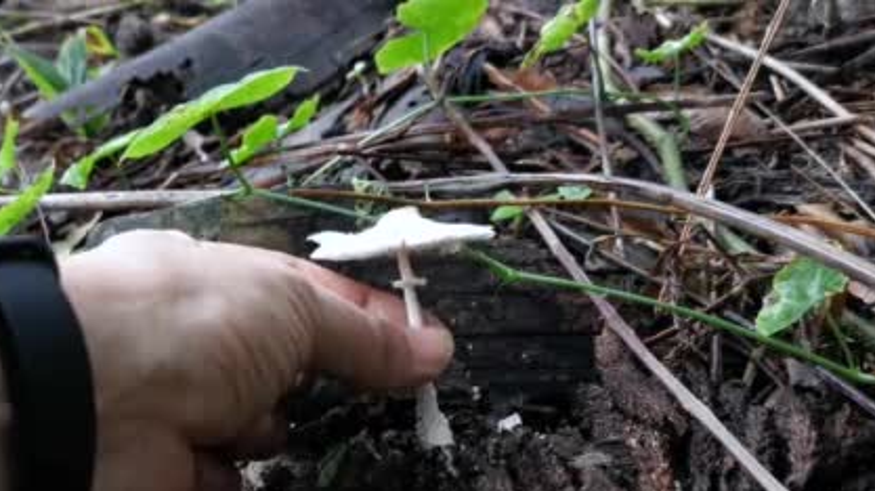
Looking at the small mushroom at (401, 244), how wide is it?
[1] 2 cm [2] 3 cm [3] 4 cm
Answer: 3
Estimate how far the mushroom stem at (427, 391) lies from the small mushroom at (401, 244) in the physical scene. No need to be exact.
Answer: 4 cm
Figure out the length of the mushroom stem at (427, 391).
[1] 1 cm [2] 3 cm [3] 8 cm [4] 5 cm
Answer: 4
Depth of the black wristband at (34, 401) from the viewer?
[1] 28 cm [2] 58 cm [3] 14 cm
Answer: 1
